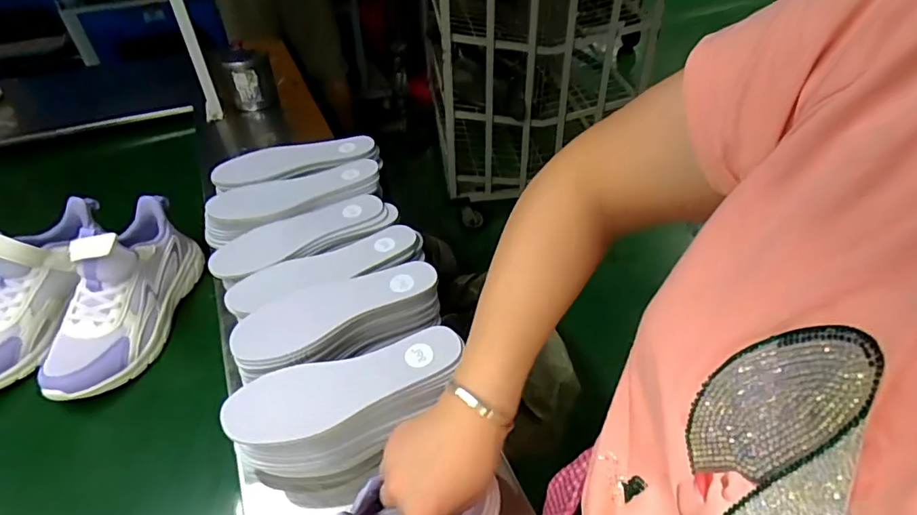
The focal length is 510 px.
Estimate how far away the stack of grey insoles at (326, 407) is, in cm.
48.5
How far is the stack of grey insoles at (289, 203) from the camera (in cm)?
72.3
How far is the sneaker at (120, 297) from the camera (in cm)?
60.6
